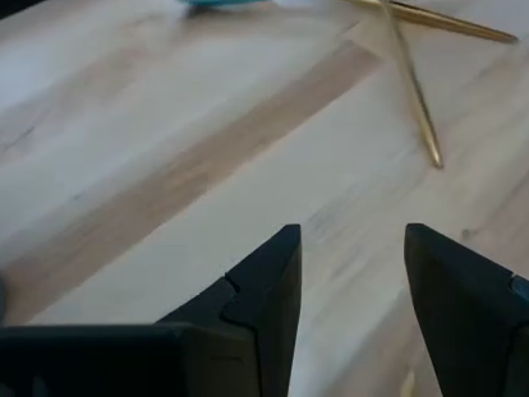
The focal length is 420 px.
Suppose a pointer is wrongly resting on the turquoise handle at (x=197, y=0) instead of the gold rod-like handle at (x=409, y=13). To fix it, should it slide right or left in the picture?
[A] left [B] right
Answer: B
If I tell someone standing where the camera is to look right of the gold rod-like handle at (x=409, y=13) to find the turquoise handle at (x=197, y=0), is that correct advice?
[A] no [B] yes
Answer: A
